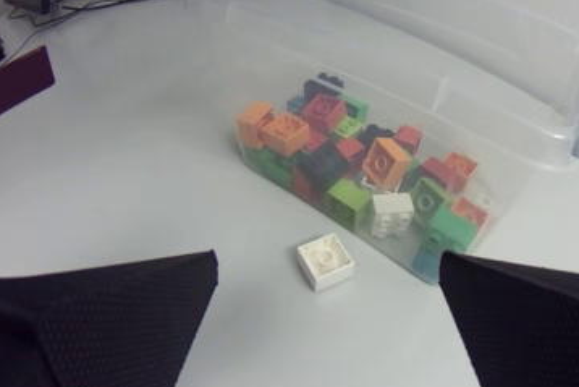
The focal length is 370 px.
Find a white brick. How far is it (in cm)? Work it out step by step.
Location: (324, 264)
Edges: (314, 239), (336, 284)
Apparent size = √((336 - 314)² + (284 - 239)²) = 50 px
Real size ≈ 3.8 cm
Depth = focal length · real size / apparent size = 370 · 3.8 / 50 = 28.1 cm
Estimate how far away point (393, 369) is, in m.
0.224
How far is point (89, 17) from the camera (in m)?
0.702
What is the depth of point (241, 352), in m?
0.228
